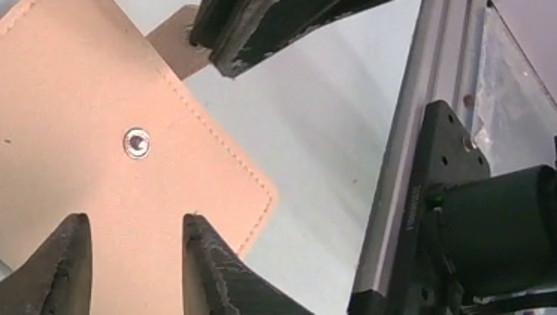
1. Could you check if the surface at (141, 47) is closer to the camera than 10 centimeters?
no
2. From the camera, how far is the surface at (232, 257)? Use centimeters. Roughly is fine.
11 centimeters.
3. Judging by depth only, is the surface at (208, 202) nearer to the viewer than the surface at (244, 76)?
yes
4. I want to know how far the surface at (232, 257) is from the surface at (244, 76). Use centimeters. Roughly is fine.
Somewhere around 19 centimeters.
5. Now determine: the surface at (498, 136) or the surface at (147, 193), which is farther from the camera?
The surface at (498, 136) is the farther one.
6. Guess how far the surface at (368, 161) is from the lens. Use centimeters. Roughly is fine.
The surface at (368, 161) sits about 37 centimeters away.
